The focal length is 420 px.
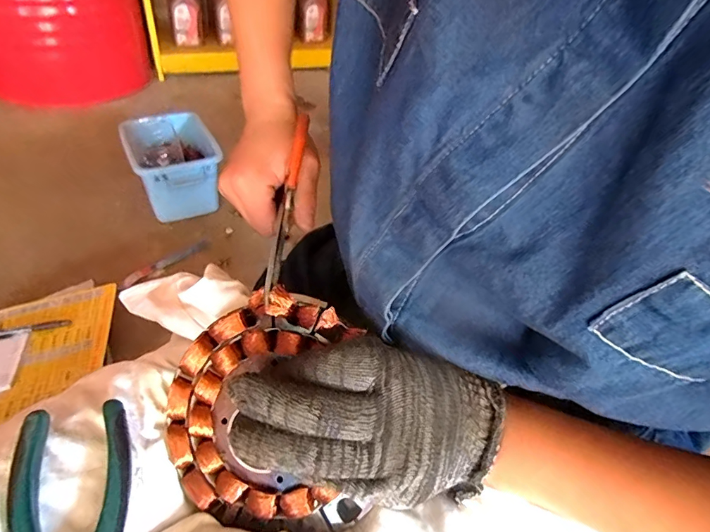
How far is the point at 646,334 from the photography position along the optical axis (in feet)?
0.53

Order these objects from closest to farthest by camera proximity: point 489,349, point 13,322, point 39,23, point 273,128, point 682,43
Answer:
1. point 682,43
2. point 489,349
3. point 273,128
4. point 13,322
5. point 39,23

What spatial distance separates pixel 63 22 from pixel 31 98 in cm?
24.8

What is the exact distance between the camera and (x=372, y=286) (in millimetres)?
234

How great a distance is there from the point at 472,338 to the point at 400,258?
0.07m

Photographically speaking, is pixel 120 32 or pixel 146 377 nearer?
pixel 146 377

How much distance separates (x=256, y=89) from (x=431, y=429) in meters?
0.29

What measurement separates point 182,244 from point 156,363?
0.70 m

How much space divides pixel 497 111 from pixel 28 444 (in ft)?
0.92

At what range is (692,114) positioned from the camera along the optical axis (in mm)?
131

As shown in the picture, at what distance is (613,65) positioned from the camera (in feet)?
0.48

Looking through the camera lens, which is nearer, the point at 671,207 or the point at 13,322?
the point at 671,207

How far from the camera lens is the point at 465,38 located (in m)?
0.16

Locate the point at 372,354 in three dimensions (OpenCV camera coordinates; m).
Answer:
(0.009, 0.047, 0.226)

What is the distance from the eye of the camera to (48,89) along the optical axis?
1.24 meters

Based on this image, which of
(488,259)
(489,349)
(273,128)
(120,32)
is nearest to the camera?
(488,259)

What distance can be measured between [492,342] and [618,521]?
105 millimetres

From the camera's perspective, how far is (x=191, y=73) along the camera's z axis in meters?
1.60

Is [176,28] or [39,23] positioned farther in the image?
[176,28]

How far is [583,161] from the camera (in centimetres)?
16.5

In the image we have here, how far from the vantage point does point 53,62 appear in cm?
122.5

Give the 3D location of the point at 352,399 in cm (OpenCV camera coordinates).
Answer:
(-0.2, 6.8, 21.5)

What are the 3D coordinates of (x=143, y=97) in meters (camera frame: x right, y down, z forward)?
(-0.772, -0.614, 1.489)
